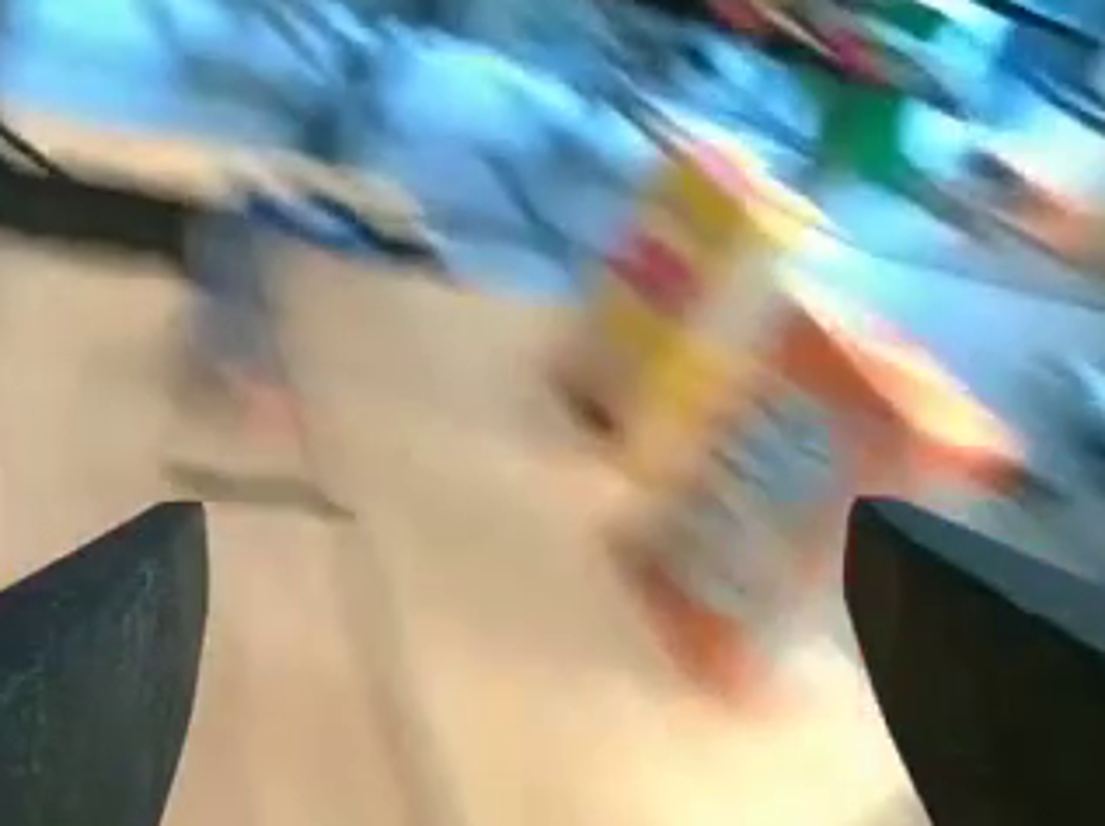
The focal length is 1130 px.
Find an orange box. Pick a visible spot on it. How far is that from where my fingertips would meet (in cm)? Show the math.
Where the fingertips would meet: at (541, 541), depth ≈ 10.9 cm
Orange box: at (855, 423), depth ≈ 33.7 cm
Forward = object depth − fingertip depth = 33.7 − 10.9 = 22.8 cm
Right of the fingertips ≈ 11.6 cm
Down from the fingertips ≈ 0.4 cm
Straight-line distance = √(forward² + right² + down²) = √(22.8² + 11.6² + 0.4²) = 25.6 cm
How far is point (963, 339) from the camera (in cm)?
367.8
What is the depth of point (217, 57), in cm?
312.5
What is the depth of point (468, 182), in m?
3.217
